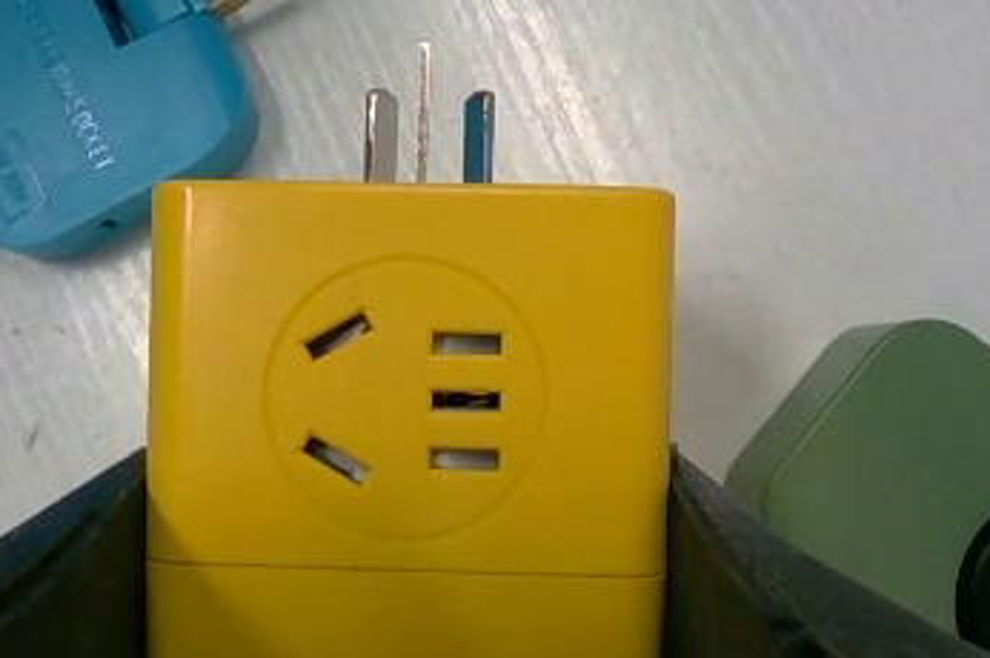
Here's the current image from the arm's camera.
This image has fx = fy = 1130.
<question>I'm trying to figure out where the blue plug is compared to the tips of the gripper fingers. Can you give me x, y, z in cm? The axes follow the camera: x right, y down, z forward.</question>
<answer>-6.7, -7.6, 4.8</answer>
